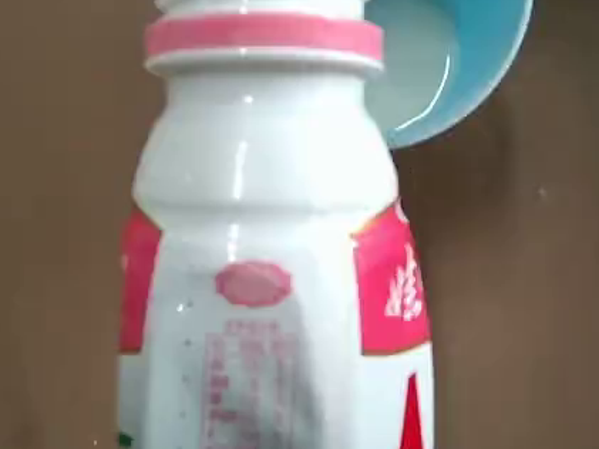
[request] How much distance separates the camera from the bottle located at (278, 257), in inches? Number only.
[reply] 3.3
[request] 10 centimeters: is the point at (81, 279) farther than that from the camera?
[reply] yes
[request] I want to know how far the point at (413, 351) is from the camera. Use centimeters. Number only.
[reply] 9.2
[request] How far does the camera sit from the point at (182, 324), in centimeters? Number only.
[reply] 8.5
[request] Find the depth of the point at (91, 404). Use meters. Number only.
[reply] 0.241
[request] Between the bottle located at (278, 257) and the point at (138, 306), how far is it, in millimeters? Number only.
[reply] 24
